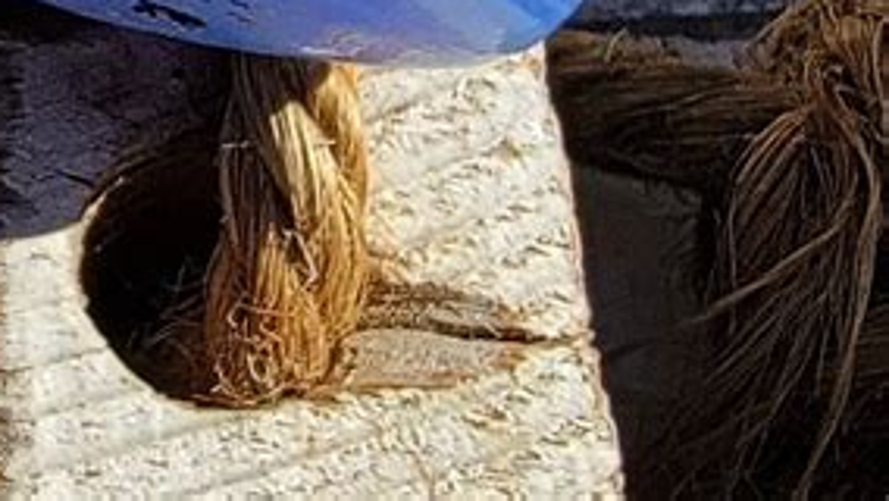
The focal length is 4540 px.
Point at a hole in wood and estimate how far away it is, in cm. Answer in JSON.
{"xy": [154, 261], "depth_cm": 20.9}
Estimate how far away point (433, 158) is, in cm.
20.5
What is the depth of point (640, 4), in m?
0.242
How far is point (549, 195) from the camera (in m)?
0.206
